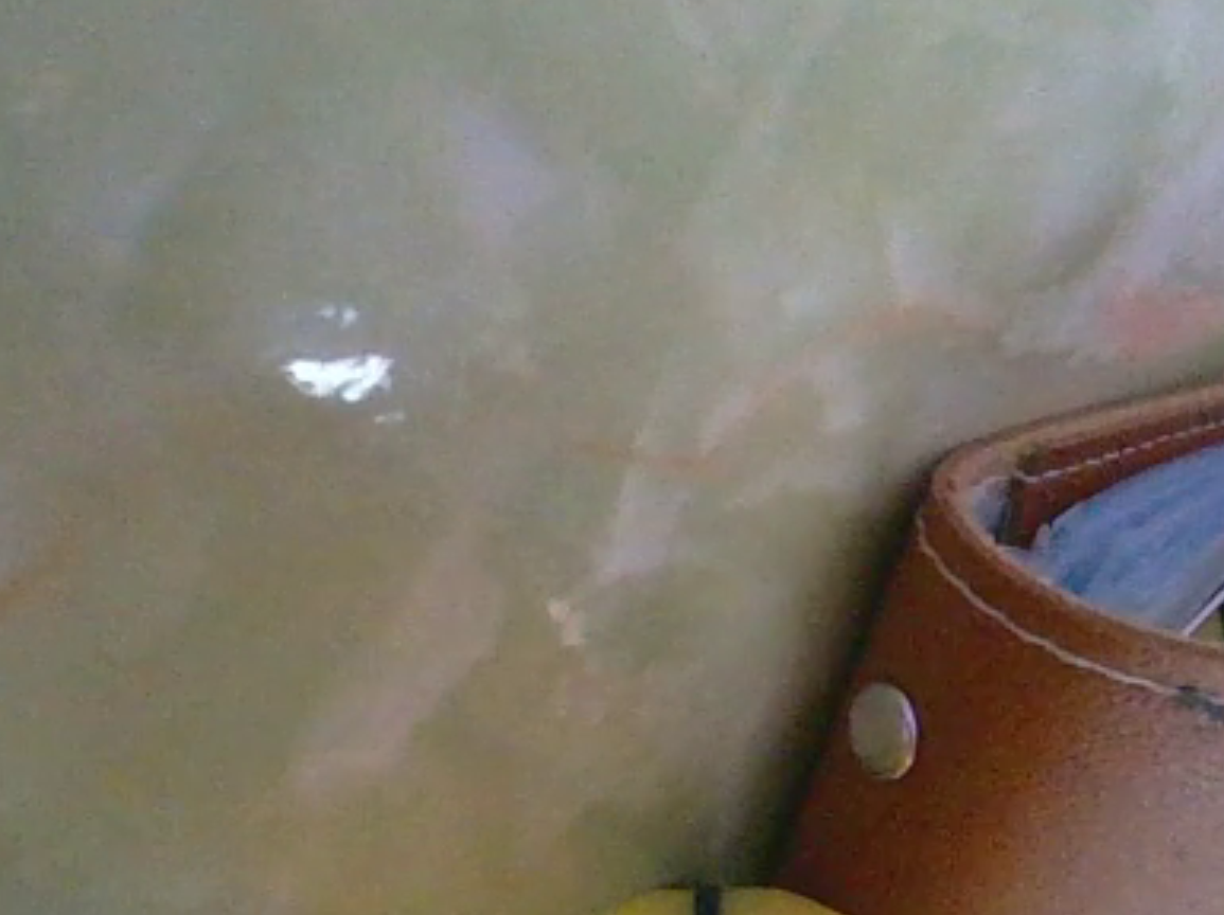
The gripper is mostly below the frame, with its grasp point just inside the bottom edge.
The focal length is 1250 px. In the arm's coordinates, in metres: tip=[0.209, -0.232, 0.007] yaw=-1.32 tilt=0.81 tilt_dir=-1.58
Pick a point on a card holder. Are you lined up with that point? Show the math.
Card holder: at (1203, 840)
Going straight down, the gripper lands at: (707, 878)
Offset right in the image ≈ 0.017 m
Offset up in the image ≈ 0.016 m
Image right, in the arm's axes = (cos(yaw), sin(yaw)) = (cos(-1.32), sin(-1.32)) = (0.248, -0.969)
Image up, in the arm's axes = (-sin(yaw), cos(yaw)) = (0.969, 0.248)
Move = offset right × image right + offset up × image up = 0.017 × (0.248, -0.969) + 0.016 × (0.969, 0.248) = (0.020, -0.013) m
Goal = tip + move = (0.209, -0.232) + (0.020, -0.013) = (0.229, -0.245) m
Length of the move = √(0.020² + (-0.013)²) = 0.024 m
Lined up (within 0.02 m)? 0.024 ≥ 0.02, so no
